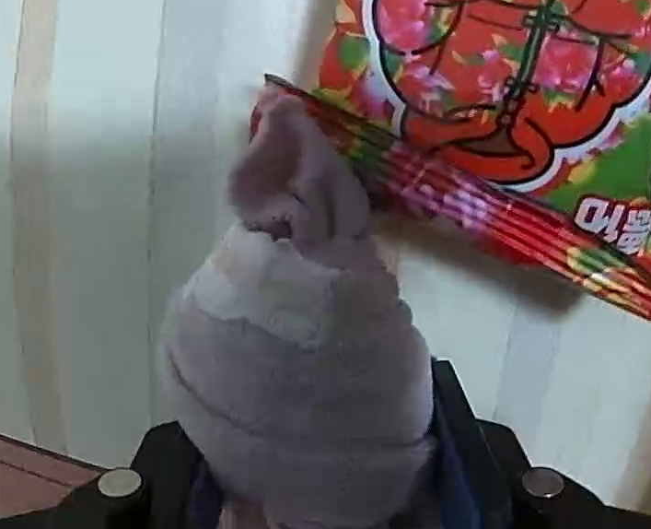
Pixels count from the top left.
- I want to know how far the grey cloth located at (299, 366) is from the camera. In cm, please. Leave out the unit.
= 8
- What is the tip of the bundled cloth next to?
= The tip of the cloth is next to the end of the shiny red patterned packet.
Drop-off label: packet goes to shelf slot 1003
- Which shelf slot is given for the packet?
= Slot 1003
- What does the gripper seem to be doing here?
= It seems to be holding a bundled pale cloth up against a shiny patterned packet.
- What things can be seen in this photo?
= A greyish bundled cloth, black gripper jaws, a shiny red and green floral packet, and a pale striped surface are in view.
